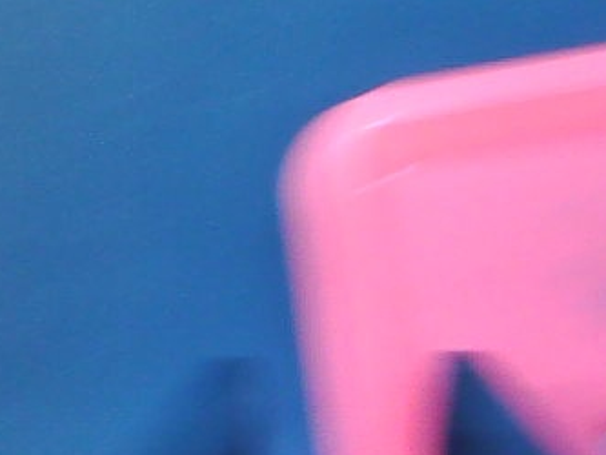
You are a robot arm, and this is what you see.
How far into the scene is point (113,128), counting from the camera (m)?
0.393 m.
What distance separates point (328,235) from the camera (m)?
0.360 m.
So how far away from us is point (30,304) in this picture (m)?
0.374 m.
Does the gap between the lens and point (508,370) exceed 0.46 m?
No.
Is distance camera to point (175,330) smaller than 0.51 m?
Yes.
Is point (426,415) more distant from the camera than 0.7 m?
No.
